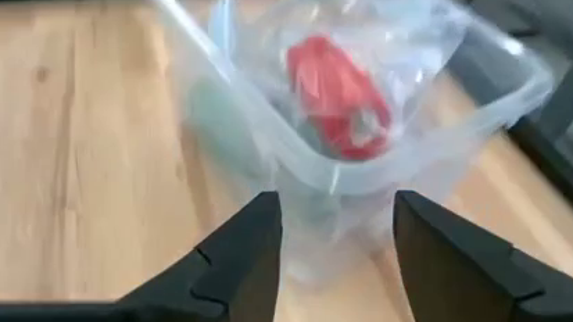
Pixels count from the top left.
Q: Which of the surface at (x=189, y=226) or the surface at (x=10, y=77) is the shorter distance from the camera?
A: surface at (x=189, y=226)
Q: From the viewpoint of this shot, is the surface at (x=375, y=75) under 0.2 m away?
A: No.
Q: Does the camera see the surface at (x=20, y=128) at a greater distance than the surface at (x=61, y=13)?
A: No.
Q: Distance of the surface at (x=144, y=90) from the lens? (in meters)
A: 0.447
Q: If you measured straight from the surface at (x=226, y=211) to the surface at (x=20, y=128) with a ruler, what would you get? (in meters)
A: 0.204
Q: Depth reading at the surface at (x=226, y=211)? (in meters)
A: 0.357
Q: What's the spatial distance between the surface at (x=189, y=226) and the surface at (x=375, y=75)? (in meters)
A: 0.181
